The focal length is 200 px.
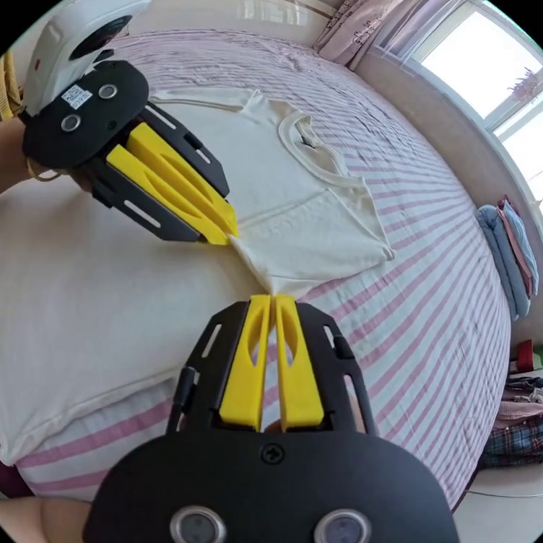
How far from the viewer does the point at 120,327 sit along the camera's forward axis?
0.172 m

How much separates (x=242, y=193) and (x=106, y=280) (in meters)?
0.212

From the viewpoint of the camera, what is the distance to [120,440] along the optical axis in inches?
4.90

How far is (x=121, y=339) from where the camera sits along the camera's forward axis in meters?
0.168

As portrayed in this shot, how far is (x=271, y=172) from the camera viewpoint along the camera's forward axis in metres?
0.327

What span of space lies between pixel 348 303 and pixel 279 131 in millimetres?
382

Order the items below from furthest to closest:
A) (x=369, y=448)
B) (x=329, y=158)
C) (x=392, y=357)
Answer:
(x=329, y=158) → (x=392, y=357) → (x=369, y=448)

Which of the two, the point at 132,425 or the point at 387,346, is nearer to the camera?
the point at 132,425

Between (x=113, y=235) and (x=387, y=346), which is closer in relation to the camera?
(x=113, y=235)

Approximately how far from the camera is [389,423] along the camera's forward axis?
8.49 inches

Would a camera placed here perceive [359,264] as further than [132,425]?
Yes

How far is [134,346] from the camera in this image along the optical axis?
170 mm

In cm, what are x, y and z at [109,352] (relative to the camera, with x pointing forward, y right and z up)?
(15.8, -16.9, -7.7)

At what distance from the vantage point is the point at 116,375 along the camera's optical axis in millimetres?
151

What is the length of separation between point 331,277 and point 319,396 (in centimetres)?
22.7

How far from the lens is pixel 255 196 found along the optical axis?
0.964 feet

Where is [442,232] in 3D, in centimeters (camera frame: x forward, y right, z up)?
(52.1, 55.6, 14.7)

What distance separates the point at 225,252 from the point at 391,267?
30.0 centimetres

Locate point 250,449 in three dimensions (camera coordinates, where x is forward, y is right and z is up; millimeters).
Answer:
(40, -6, -46)

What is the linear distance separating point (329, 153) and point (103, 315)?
47.1 cm

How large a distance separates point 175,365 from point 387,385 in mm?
289

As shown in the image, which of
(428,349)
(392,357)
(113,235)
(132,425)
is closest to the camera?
(132,425)

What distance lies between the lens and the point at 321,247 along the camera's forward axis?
0.953ft
